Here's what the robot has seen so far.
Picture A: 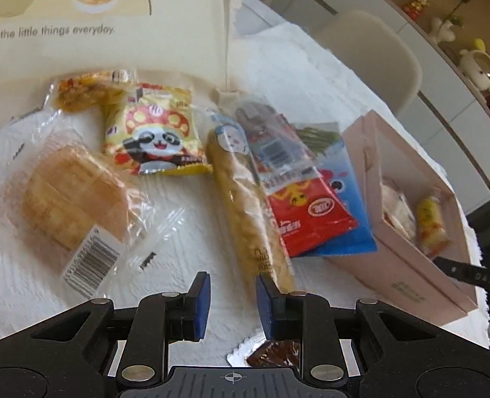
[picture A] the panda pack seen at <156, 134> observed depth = 23 cm
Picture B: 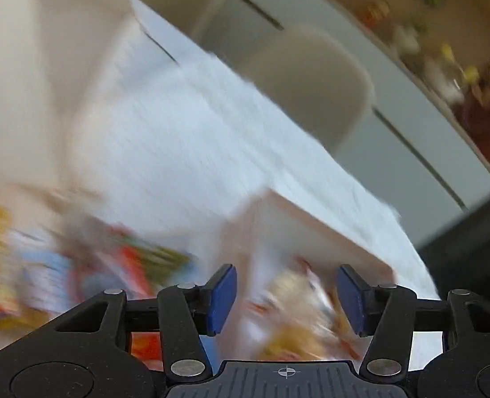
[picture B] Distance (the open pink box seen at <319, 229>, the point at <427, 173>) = 109 cm
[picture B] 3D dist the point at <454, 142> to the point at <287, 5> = 83 cm
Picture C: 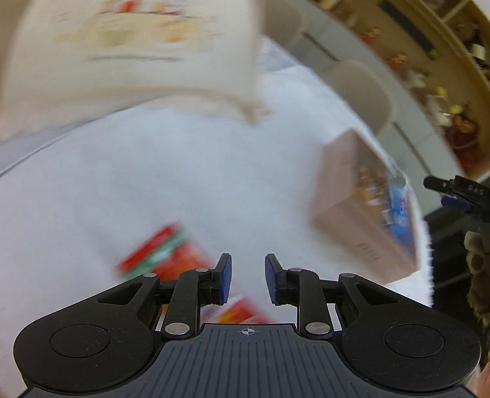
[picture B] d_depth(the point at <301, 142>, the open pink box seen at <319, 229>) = 23 cm
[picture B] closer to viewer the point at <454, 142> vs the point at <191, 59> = the point at <191, 59>
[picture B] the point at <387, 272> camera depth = 37 cm
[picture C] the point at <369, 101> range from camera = 91 cm
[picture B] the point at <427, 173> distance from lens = 120 cm
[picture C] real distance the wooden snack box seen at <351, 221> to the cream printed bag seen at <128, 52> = 34 cm
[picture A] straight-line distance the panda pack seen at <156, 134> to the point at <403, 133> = 57 cm
